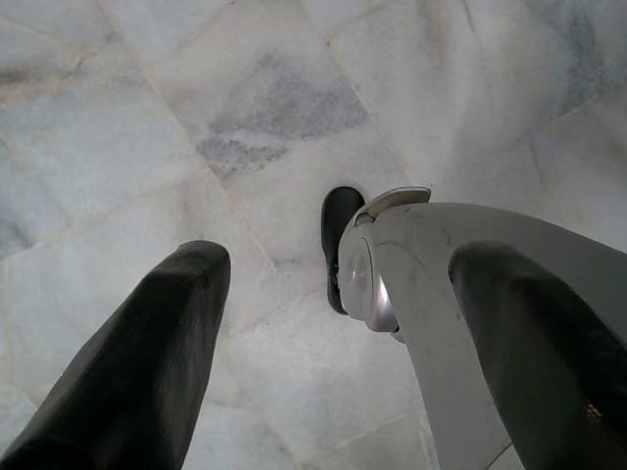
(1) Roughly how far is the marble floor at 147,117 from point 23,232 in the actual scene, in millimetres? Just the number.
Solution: 269
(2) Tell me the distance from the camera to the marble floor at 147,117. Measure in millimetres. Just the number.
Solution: 593
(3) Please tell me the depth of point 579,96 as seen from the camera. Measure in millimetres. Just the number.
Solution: 603
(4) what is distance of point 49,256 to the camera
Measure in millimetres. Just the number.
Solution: 616
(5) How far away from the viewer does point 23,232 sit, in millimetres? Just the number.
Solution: 612
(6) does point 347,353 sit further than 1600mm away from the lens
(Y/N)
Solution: N
